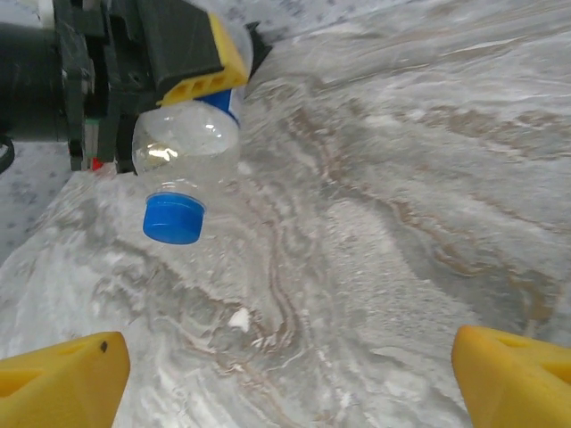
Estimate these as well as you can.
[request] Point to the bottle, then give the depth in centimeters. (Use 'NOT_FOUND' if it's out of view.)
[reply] <182, 148>, 18 cm
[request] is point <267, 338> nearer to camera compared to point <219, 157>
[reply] no
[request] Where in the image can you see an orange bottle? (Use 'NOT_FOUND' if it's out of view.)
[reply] NOT_FOUND
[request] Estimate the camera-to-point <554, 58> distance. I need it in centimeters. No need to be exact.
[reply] 27
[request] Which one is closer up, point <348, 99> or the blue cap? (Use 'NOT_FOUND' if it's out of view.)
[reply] blue cap
